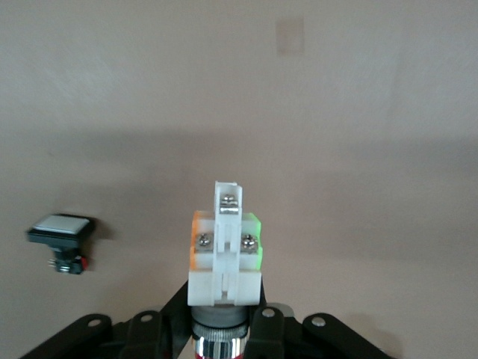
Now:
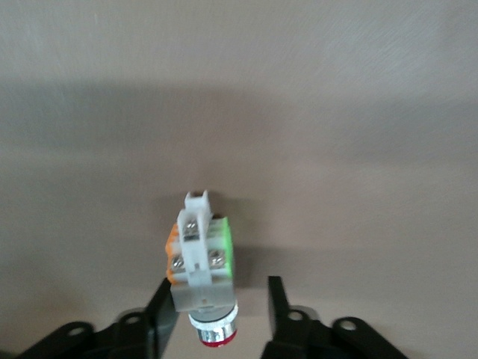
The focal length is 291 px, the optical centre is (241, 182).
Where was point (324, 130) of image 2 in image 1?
[322, 200]
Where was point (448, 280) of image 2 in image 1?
[402, 285]
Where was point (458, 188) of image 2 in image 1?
[399, 230]
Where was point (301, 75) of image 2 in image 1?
[309, 174]
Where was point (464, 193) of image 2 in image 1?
[403, 233]
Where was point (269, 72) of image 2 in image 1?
[293, 173]
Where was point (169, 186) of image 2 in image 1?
hidden
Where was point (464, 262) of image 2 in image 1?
[409, 273]
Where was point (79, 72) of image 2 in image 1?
[200, 173]
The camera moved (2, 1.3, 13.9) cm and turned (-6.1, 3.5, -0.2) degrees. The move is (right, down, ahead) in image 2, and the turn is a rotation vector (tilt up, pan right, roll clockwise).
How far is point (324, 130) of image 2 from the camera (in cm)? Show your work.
Match in image 1: (322, 200)
Lens distortion: small
Without the rotation = (322, 200) rotated by (6.1, -3.5, 0.2) degrees = (303, 169)
Parallax in y = 169 - 130 = 39 px
Pixels from centre = 169 - 182 = -13 px
Depth = (focal length * move down - pixels from centre * move ahead) / parallax = (291 * 1.3 - (-13) * 13.9) / 39 = (378.3 - (-180.7)) / 39 = 559 / 39 = 14.3 cm
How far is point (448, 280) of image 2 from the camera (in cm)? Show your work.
Match in image 1: (402, 285)
Lens distortion: small
Without the rotation = (402, 285) rotated by (6.1, -3.5, 0.2) degrees = (375, 249)
Parallax in x = 375 - 448 = -73 px
Pixels from centre = 375 - 241 = 134 px
Depth = (focal length * move right - pixels from centre * move ahead) / parallax = (291 * 2 - 134 * 13.9) / (-73) = (582 - 1862.6) / (-73) = -1280.6 / (-73) = 17.5 cm
